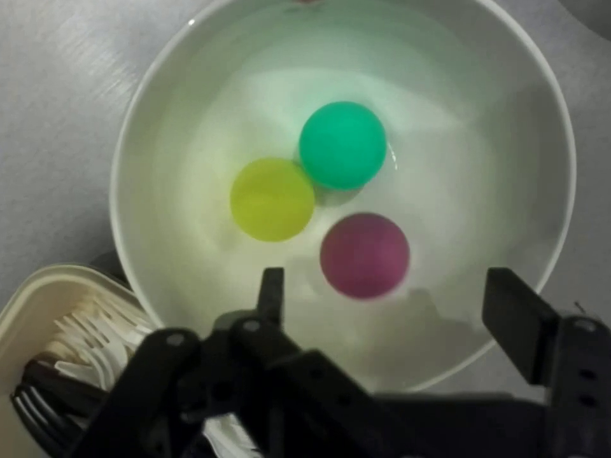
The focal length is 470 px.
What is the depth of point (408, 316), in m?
0.23
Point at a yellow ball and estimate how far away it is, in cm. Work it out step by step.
Pixel: (272, 200)
Opposite edges: (230, 200), (315, 200)
Size in the image = 315 - 230 = 85 px
Actual size ≈ 4.0 cm
Distance = focal length * actual size / size in the image = 470 * 4.0 / 85 = 22.1 cm
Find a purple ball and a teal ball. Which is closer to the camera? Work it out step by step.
Purple ball: pixel (365, 256), depth ≈ 22.9 cm
Teal ball: pixel (342, 145), depth ≈ 20.3 cm
Comparison: 20.3 < 22.9
Answer: teal ball
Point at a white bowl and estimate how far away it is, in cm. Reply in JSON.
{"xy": [477, 191], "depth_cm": 21.8}
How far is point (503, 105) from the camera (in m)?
0.19
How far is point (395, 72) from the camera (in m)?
0.21
